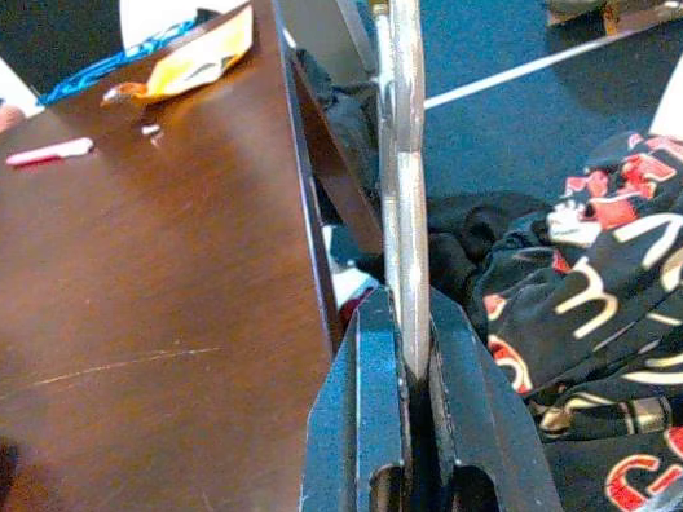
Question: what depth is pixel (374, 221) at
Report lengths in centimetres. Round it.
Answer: The camera is 80 centimetres from pixel (374, 221).

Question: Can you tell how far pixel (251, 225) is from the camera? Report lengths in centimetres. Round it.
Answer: Roughly 29 centimetres.

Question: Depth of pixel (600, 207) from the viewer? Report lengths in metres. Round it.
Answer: Somewhere near 0.31 metres.

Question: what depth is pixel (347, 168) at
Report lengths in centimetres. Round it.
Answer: I'd estimate 74 centimetres.

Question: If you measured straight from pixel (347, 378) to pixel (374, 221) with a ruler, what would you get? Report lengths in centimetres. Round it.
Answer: They're about 72 centimetres apart.

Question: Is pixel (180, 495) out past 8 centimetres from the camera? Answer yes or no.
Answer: Yes.

